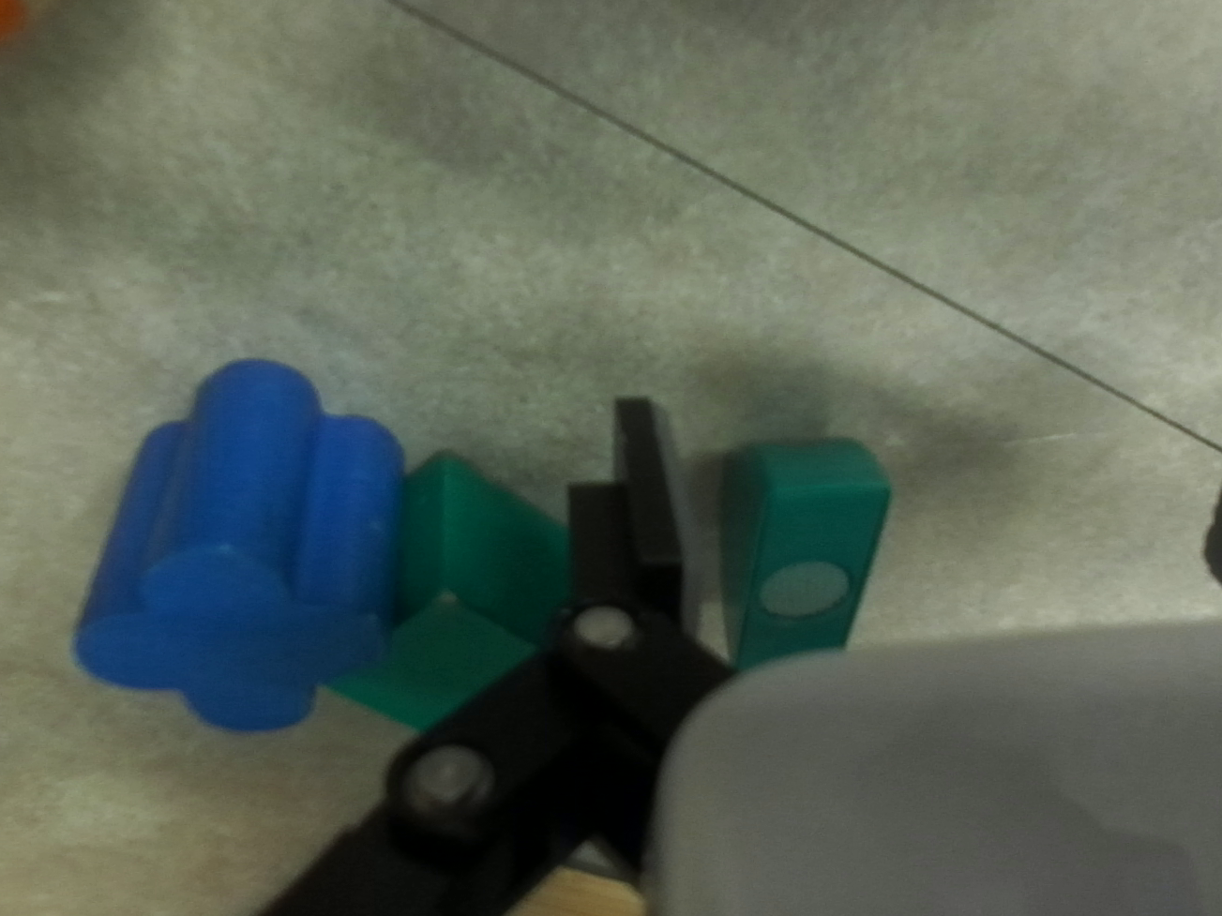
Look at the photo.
From the camera's view, which way should the green block near [804, 499] not be slid if it is meant to get closer to the blue block near [241, 593] sideways: right or left?
right

If a tool must reach the blue block near [241, 593] from the side facing the green block near [804, 499], is that right or left, from the camera's view?
right

